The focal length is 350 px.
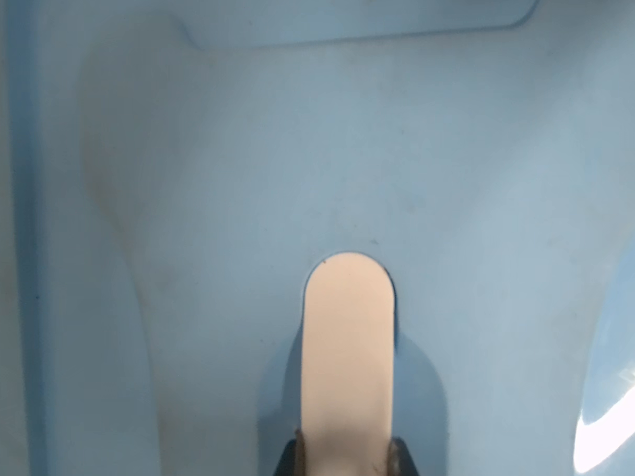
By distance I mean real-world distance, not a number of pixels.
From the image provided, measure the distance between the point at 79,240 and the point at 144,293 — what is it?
0.96 inches

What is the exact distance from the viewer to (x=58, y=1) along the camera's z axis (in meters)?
0.111

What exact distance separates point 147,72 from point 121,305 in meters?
0.062

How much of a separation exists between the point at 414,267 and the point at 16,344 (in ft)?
0.380

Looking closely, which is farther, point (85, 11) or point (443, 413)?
point (85, 11)

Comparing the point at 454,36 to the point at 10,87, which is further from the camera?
the point at 10,87

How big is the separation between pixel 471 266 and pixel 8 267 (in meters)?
0.130

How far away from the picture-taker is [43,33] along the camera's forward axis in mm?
111

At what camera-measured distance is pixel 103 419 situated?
0.108 meters

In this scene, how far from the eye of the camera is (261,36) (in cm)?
9.8

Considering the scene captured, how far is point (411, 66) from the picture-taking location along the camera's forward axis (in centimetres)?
9.0

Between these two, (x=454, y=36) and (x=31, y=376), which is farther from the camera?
(x=31, y=376)

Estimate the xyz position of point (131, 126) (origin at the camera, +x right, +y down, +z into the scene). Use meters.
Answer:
(-0.052, -0.029, 0.107)

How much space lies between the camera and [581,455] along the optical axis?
80 millimetres

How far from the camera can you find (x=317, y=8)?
9.5cm

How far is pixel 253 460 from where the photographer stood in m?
0.096

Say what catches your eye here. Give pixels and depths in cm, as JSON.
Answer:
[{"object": "blue lid", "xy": [447, 165], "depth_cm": 8.7}]

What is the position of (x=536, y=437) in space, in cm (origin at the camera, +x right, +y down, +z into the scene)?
(5.5, 4.7, 8.1)
